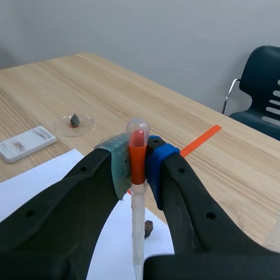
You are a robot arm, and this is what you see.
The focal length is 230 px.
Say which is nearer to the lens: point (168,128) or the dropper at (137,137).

The closer one is the dropper at (137,137).

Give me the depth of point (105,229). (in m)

Roughly 0.365 m from the viewpoint.

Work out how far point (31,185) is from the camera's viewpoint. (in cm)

Close to 42.7 cm.

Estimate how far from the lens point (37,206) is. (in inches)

Maybe 2.5 in.

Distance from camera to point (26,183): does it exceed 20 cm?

yep

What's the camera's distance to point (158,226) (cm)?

About 37.0 cm.

